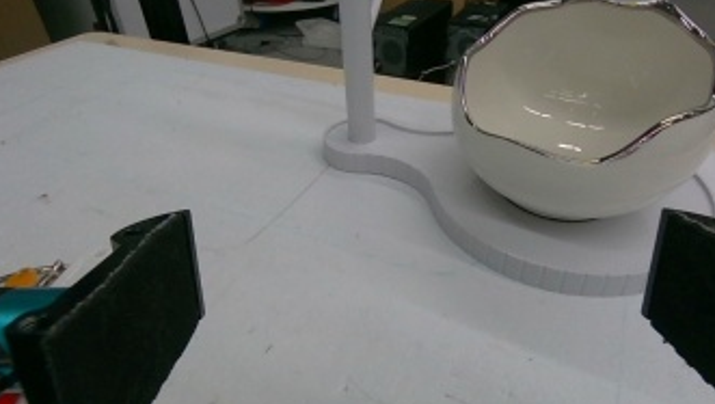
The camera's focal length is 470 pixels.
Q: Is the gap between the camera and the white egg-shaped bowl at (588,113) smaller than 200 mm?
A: no
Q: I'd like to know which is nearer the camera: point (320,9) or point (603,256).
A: Should be point (603,256).
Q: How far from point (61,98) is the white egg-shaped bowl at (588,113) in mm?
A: 476 mm
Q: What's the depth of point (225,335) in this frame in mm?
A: Around 227 mm.
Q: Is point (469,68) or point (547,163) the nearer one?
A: Point (547,163) is closest.
